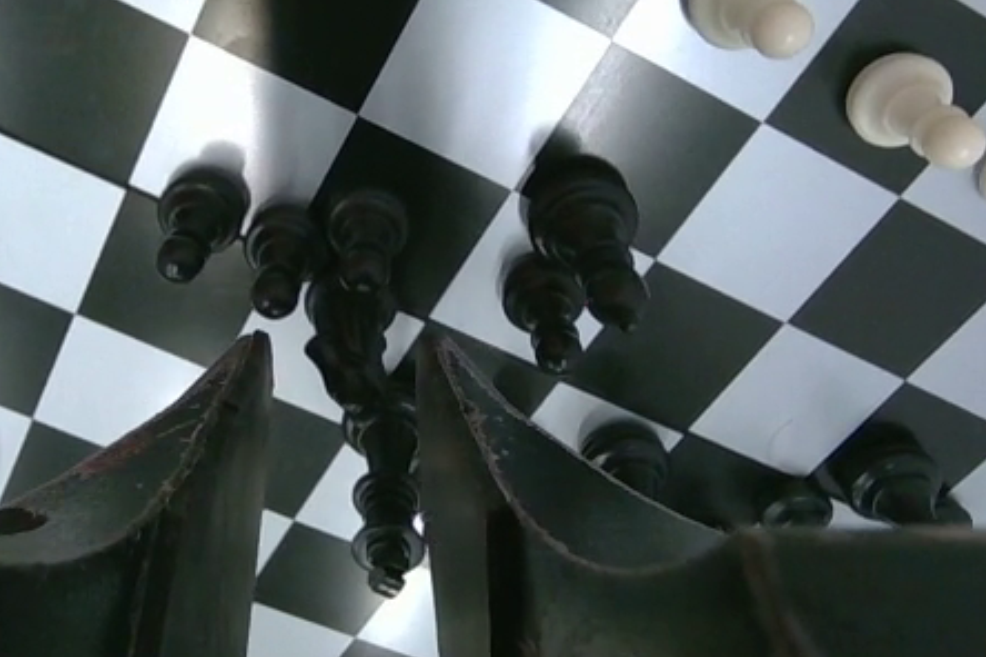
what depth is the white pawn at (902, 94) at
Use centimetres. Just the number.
13.9
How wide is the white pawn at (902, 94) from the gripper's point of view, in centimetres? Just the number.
2.2
